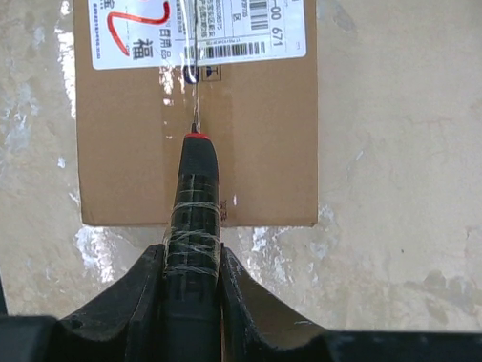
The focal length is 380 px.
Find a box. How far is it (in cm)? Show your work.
Pixel: (257, 104)
Edges: (77, 100), (316, 100)
Span in the image = 316 - 77 = 239 px
Physical span ≈ 14.4 cm
Depth = focal length × physical span / span in the image = 380 × 14.4 / 239 = 22.9 cm
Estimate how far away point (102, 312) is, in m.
0.084
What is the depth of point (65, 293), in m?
0.323
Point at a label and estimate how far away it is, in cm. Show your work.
Pixel: (248, 18)
Edges: (89, 22), (303, 14)
Span in the image = √((303 - 89)² + (22 - 14)²) = 214 px
Physical span ≈ 12.8 cm
Depth = focal length × physical span / span in the image = 380 × 12.8 / 214 = 22.7 cm
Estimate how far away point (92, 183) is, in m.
0.226
